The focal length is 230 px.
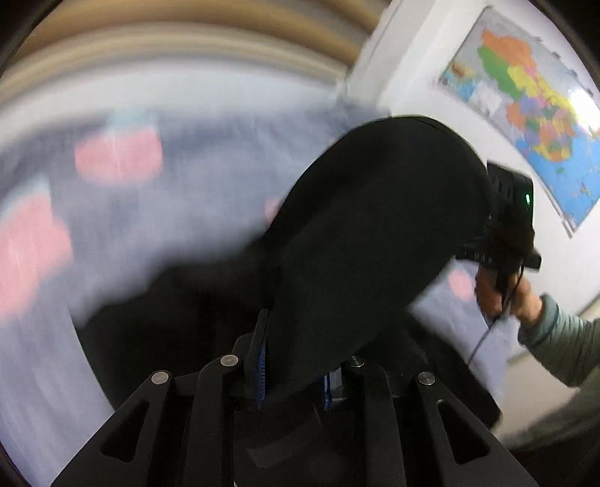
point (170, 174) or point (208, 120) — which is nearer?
point (170, 174)

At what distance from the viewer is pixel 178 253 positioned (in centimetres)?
32.1

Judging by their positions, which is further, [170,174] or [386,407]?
[170,174]

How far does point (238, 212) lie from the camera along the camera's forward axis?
0.422 m

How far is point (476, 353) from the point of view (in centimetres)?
42.9

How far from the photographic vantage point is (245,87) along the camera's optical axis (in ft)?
1.902

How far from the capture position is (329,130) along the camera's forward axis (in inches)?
29.61

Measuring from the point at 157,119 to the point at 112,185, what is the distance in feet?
0.823

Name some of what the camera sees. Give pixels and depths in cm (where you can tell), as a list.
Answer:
- black garment (375,240)
- bed (188,232): 35.0 cm

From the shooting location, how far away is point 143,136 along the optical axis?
39.9 cm

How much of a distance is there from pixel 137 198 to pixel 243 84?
498 millimetres

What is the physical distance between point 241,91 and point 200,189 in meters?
0.420

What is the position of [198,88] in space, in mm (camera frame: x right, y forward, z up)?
(-279, 491, 476)

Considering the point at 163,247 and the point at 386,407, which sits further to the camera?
the point at 163,247

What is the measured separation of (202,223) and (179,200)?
76 millimetres

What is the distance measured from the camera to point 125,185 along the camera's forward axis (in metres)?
0.346

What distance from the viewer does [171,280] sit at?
0.884ft

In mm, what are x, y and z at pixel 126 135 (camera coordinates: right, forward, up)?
(-393, 376, 277)
